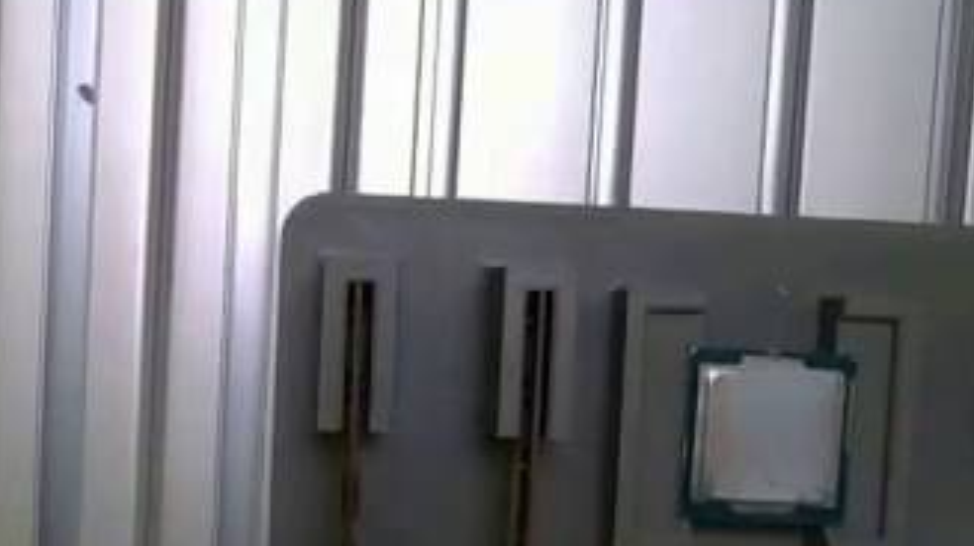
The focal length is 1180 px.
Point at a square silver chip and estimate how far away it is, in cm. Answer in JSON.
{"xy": [770, 413], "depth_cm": 24.7}
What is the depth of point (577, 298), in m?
0.252
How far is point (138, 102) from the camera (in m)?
0.254
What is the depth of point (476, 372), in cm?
25.3
